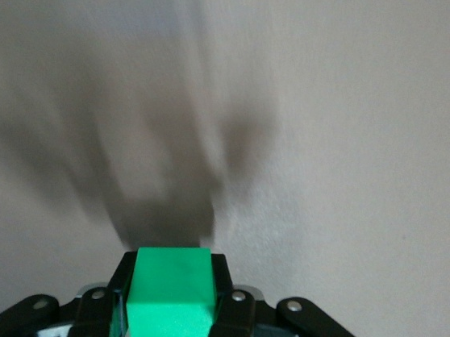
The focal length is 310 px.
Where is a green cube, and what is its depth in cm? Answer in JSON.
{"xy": [171, 300], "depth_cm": 11.7}
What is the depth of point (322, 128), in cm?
14.8
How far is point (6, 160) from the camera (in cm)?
15.7
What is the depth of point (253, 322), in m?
0.10
